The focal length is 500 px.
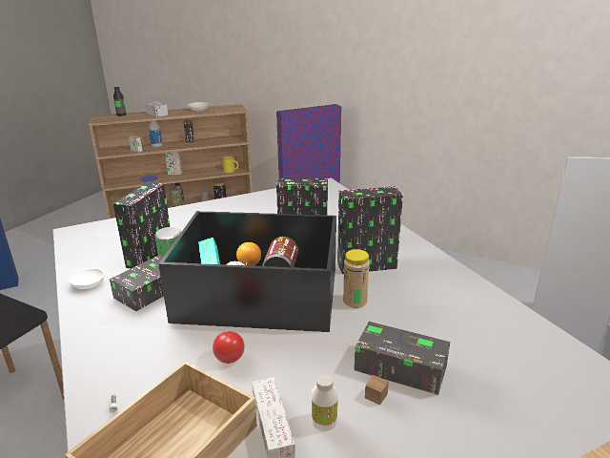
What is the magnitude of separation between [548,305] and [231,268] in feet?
5.690

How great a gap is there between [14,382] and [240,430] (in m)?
1.979

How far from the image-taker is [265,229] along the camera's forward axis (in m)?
1.423

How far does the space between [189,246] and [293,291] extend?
0.356 meters

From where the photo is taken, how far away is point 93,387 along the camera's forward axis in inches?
41.08

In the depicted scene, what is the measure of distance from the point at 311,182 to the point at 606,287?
5.125ft

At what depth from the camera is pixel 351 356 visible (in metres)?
1.122

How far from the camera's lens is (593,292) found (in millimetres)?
2236

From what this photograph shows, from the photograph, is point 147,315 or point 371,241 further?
point 371,241

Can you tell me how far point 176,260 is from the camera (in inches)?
49.49

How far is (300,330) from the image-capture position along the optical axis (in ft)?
3.957

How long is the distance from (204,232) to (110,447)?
0.680 metres

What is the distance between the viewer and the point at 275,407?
0.934m

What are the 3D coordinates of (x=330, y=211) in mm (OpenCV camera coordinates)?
(92, -64, 1830)

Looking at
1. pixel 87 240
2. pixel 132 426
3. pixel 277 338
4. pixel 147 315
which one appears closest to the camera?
pixel 132 426

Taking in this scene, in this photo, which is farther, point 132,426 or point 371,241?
point 371,241

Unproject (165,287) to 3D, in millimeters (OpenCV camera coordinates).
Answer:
(-332, 139, 1191)

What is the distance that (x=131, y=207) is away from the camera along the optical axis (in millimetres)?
1377

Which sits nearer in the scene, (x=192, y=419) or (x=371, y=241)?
(x=192, y=419)

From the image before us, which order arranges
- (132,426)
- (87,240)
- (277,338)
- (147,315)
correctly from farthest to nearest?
(87,240)
(147,315)
(277,338)
(132,426)

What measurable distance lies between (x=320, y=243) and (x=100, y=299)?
24.22 inches

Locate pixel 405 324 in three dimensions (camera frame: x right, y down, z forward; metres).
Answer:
(0.246, 0.234, 1.222)

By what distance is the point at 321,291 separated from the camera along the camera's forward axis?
1.151 m
